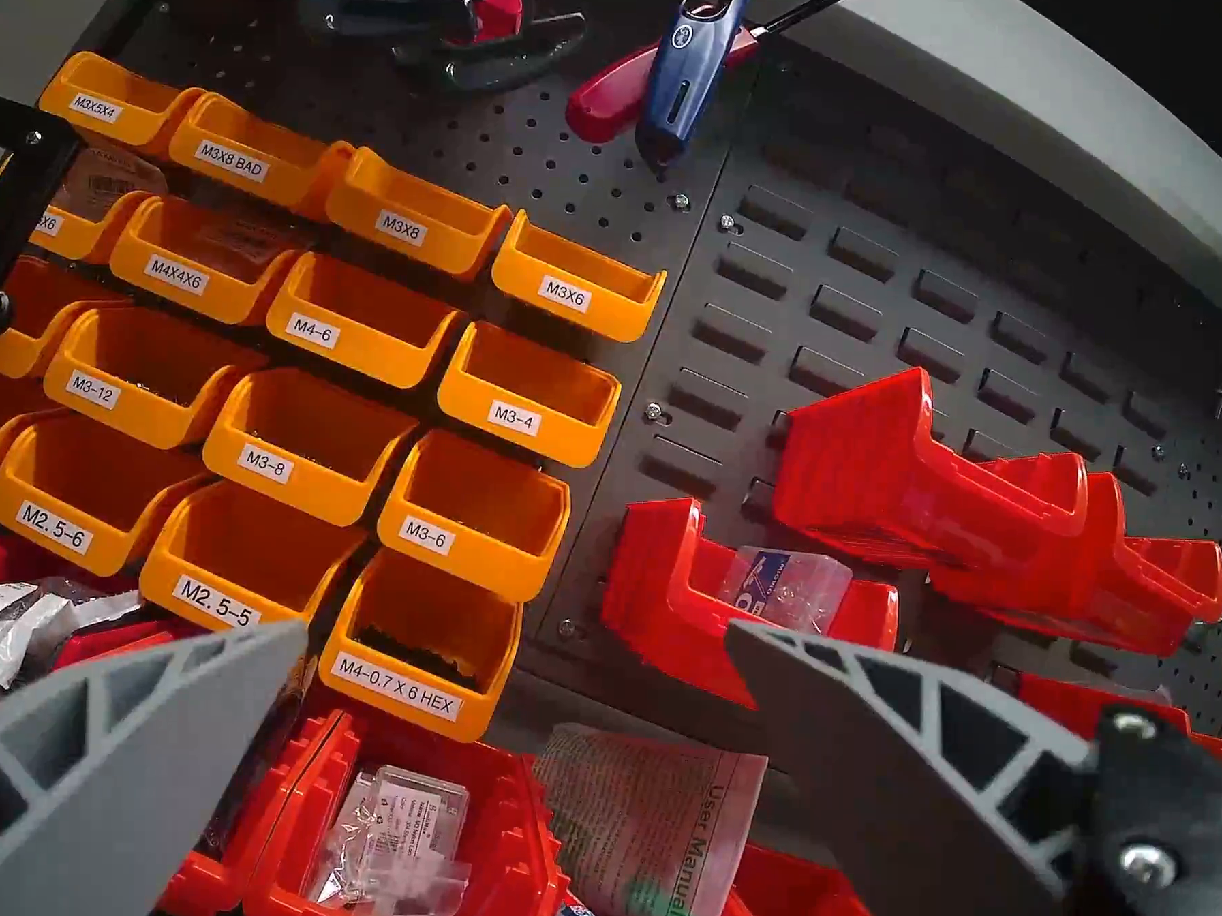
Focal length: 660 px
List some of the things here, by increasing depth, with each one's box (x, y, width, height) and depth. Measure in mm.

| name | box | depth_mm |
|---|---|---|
| red plastic bin | [602, 498, 296, 210] | 275 |
| red plastic bin | [772, 368, 315, 207] | 328 |

